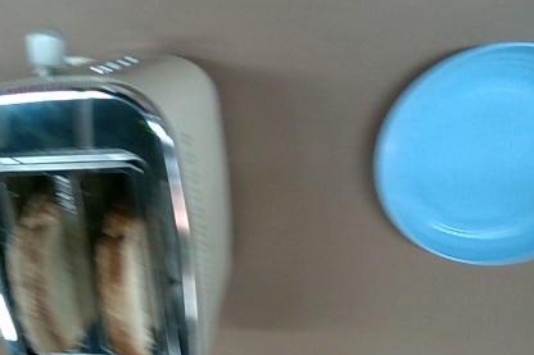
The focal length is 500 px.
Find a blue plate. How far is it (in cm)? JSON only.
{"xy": [494, 162], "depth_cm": 44.0}
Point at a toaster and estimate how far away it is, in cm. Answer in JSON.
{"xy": [93, 159], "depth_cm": 30.5}
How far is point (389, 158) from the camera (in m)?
0.444
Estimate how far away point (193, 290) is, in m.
0.339
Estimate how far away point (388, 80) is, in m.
0.437
